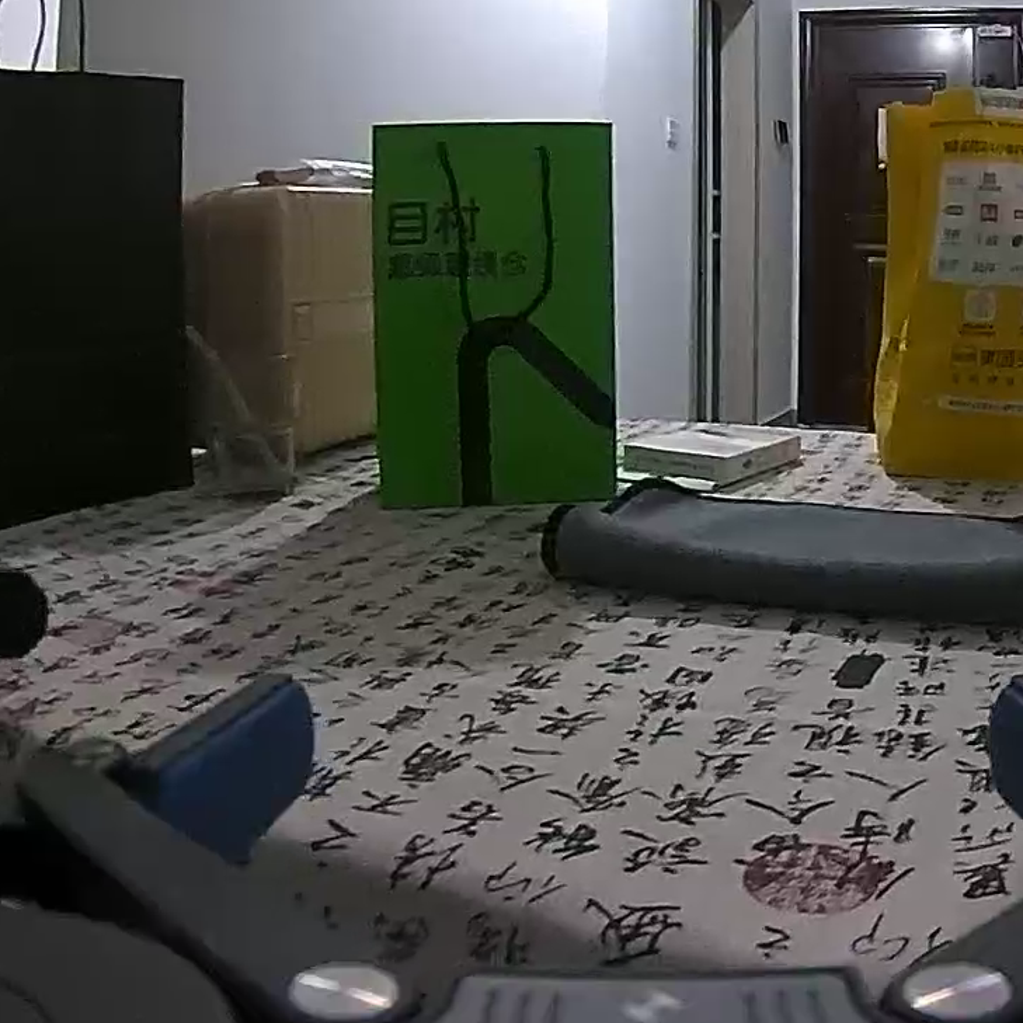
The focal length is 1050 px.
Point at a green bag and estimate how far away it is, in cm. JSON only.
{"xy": [493, 222], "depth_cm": 70.6}
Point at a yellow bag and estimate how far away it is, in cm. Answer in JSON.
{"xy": [999, 184], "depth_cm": 74.4}
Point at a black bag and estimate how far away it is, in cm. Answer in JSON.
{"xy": [9, 209], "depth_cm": 61.2}
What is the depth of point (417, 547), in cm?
62.3
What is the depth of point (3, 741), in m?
0.34
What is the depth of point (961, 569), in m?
0.50
